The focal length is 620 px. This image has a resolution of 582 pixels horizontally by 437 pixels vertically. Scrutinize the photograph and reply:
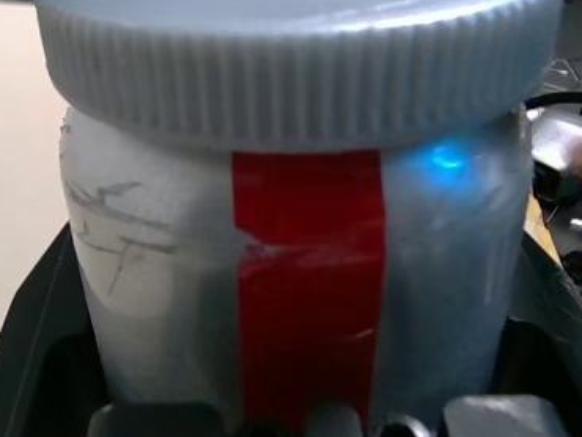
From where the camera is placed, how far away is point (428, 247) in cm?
6.6

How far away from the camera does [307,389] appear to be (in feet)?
0.239

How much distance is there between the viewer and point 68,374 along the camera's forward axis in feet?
0.265

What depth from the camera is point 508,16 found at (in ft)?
0.192

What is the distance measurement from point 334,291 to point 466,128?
0.070 feet

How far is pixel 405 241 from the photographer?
0.065 metres

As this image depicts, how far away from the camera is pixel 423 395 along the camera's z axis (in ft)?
0.254

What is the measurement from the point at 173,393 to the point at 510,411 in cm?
3.7

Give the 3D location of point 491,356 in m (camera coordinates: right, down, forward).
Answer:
(0.025, 0.017, 0.084)

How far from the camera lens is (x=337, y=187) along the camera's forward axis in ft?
0.201

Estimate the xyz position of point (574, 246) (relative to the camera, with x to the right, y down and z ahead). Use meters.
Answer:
(0.625, 0.056, 1.444)

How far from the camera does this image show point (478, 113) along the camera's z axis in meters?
0.063

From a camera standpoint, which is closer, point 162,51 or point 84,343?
point 162,51

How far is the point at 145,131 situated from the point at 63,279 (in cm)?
3.8

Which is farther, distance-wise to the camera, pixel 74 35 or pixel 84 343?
pixel 84 343

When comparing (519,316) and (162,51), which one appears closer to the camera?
(162,51)

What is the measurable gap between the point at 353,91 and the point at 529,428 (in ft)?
0.123

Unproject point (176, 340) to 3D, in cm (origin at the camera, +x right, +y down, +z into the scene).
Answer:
(-1.3, 1.4, 7.1)

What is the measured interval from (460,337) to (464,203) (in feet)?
0.058

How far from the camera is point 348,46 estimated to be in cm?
5.4

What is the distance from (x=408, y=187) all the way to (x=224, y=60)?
2.3cm
